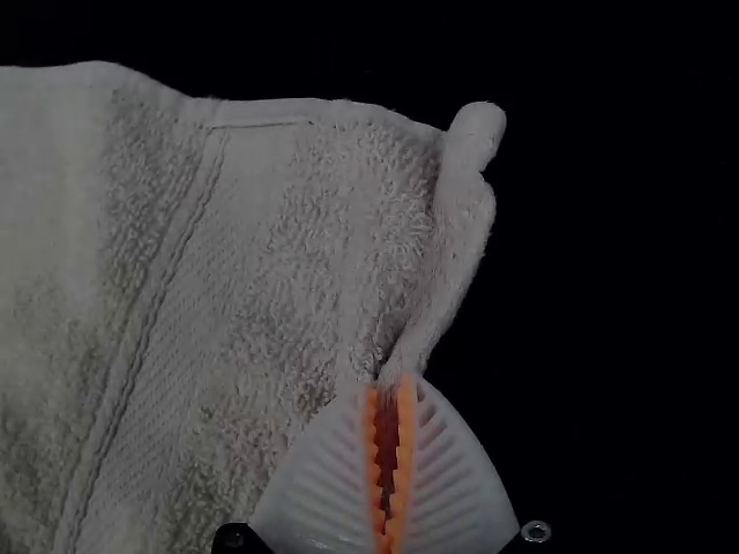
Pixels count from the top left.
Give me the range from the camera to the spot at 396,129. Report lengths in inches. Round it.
The depth is 6 inches.

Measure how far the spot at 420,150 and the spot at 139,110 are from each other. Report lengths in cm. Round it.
That's roughly 8 centimeters.

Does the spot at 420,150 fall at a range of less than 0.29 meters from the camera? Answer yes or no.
Yes.

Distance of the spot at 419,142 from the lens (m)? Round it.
0.14 meters.

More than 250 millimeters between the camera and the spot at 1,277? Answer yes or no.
No.

